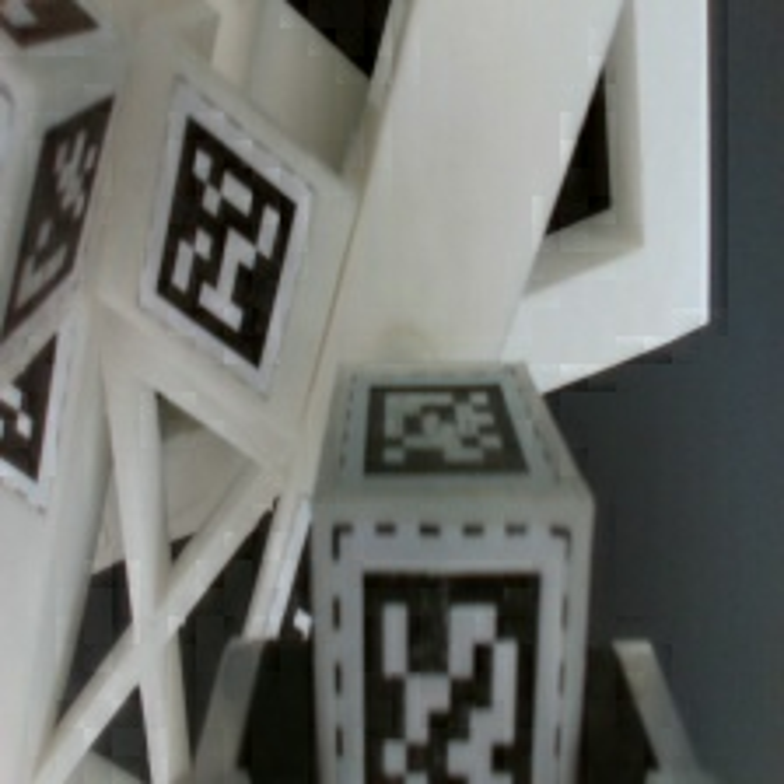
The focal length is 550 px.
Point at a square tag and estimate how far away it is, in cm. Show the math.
Position in the image: (229, 229)
Edges: (156, 225), (301, 250)
Apparent size = sqrt((301 - 156)^2 + (250 - 225)^2) = 147 px
Real size: about 2.6 cm
Depth = focal length * real size / apparent size = 550 * 2.6 / 147 = 9.7 cm
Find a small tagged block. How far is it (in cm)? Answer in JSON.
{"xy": [453, 516], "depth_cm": 6.0}
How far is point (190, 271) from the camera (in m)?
0.103
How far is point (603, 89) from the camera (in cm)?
18.7
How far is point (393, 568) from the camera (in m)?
0.060
